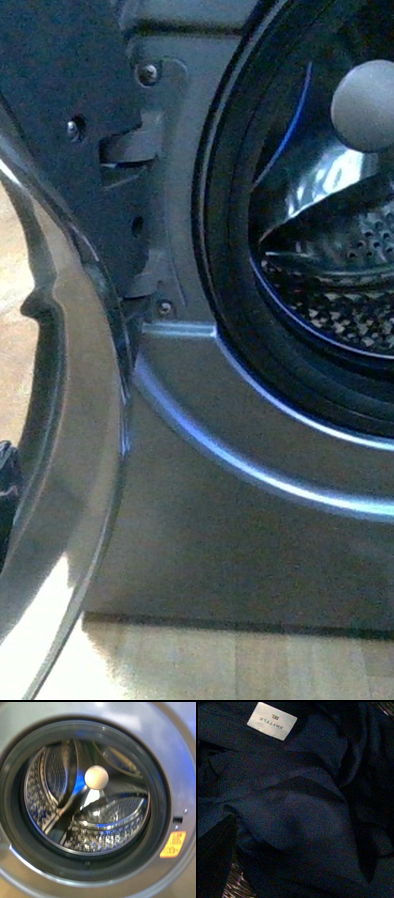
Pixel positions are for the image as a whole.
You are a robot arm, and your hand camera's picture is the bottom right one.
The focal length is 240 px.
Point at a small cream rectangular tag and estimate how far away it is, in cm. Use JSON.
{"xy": [272, 720], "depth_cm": 20.9}
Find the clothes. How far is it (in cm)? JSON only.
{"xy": [296, 799], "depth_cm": 20.3}
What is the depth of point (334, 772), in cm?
24.8
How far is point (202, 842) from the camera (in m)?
0.08
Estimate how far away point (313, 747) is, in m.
0.23
